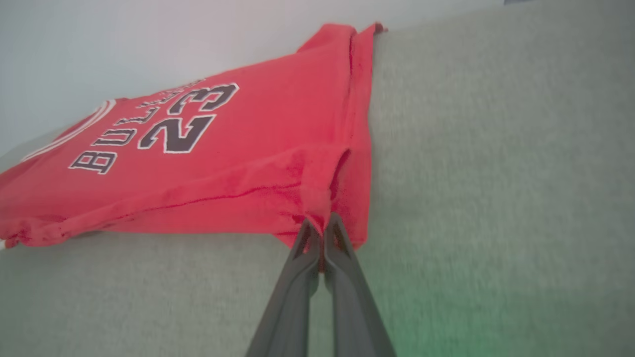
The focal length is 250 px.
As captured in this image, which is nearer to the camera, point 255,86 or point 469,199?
point 469,199

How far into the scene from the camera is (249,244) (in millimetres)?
158

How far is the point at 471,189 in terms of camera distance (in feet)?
0.442

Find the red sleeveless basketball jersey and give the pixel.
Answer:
(222, 163)

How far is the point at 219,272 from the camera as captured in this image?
0.513ft

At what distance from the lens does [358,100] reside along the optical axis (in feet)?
0.570

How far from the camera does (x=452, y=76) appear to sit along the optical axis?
0.558 ft

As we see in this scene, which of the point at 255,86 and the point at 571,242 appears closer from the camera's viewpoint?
the point at 571,242

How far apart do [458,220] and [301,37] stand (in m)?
0.379

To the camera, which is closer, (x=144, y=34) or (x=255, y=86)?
(x=255, y=86)

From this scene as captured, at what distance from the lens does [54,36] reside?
1.244ft

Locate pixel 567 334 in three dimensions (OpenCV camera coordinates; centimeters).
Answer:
(10.2, 6.4, 9.4)

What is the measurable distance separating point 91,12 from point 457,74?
51.4 cm

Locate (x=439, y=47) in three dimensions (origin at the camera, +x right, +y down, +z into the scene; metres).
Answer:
(0.093, -0.100, 0.183)

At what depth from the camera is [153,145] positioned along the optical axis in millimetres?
215

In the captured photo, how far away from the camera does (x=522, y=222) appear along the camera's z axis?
11.8cm

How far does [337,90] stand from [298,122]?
36 mm

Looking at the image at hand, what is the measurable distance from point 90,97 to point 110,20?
0.222 meters
